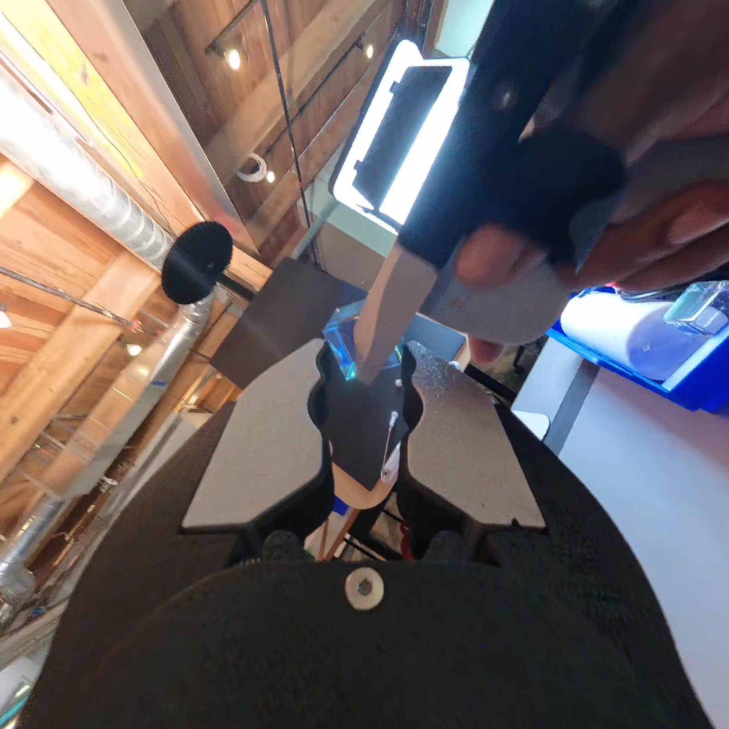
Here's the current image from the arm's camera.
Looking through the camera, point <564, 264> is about 0.3 ft away.
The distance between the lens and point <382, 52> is 15.2 ft.
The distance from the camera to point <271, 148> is 12.6 ft.
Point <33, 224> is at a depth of 7.3 ft.
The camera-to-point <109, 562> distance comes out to 0.2 ft.
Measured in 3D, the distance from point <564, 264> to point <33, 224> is 10.7 ft.
